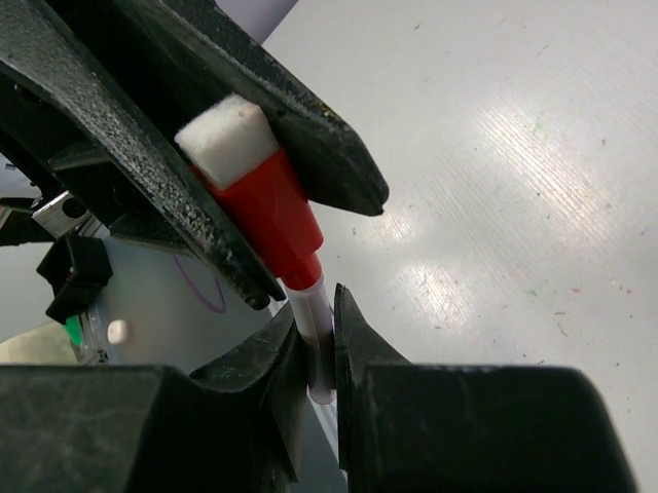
[request] How far is pixel (x=67, y=128) to pixel (x=424, y=144) (inches)? Just the number.
[reply] 17.3
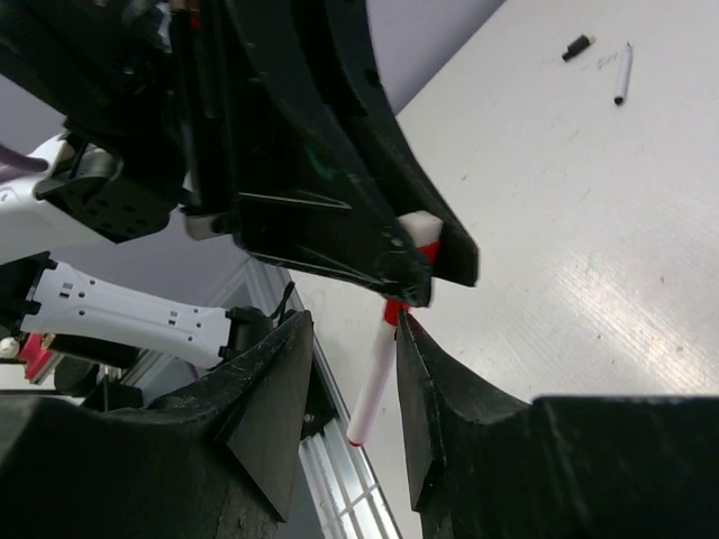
[request] How far is pixel (x=217, y=490) to pixel (x=415, y=380) (inches)? Just the number.
[reply] 1.8
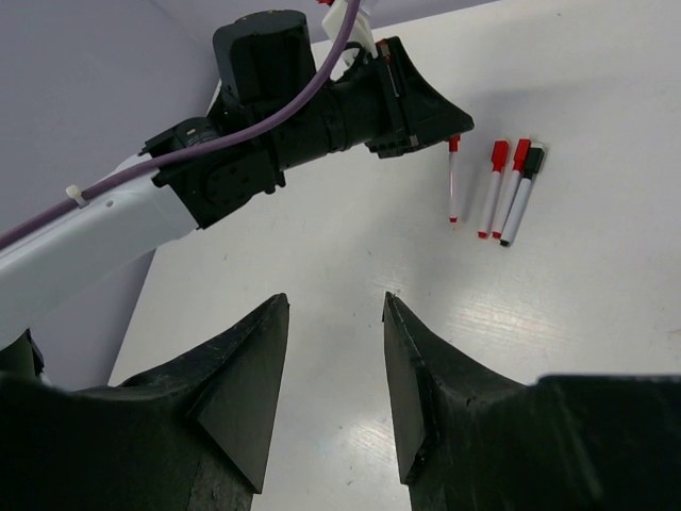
[request] How far is pixel (x=348, y=440) to pixel (x=261, y=130) (inches)? Just the number.
[reply] 13.3
